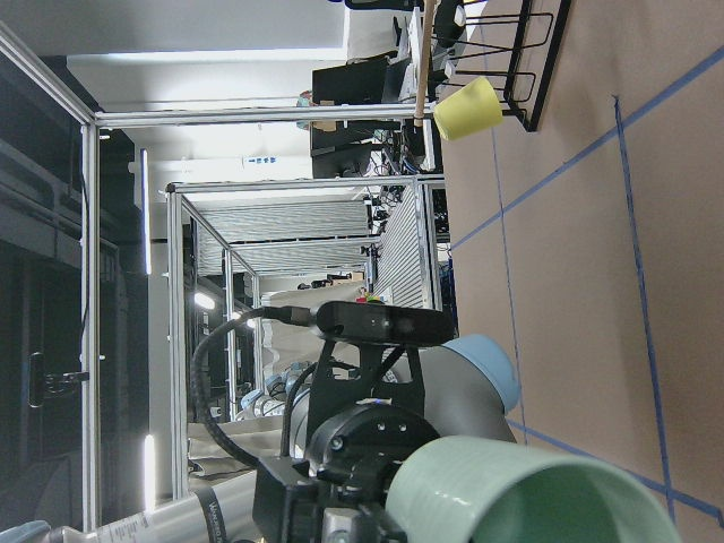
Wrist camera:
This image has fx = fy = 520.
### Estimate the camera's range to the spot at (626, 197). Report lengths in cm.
59.1 centimetres from the camera.

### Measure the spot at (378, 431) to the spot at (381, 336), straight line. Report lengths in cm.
Around 5.4 centimetres, point to point.

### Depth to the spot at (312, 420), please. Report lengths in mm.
Roughly 303 millimetres.

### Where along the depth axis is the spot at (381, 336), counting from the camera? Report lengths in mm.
The depth is 299 millimetres.

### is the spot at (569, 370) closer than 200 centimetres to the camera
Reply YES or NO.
YES.

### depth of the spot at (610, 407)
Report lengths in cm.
I'd estimate 65.2 centimetres.

